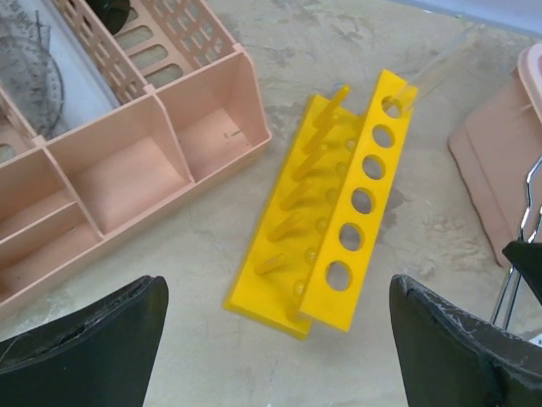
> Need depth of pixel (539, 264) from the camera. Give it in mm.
About 284 millimeters from the camera.
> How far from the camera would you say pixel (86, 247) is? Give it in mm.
It's about 336 millimeters away.
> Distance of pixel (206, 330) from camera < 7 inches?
No.
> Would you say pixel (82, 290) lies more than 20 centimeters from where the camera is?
Yes.
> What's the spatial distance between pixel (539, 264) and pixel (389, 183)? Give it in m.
0.122 meters
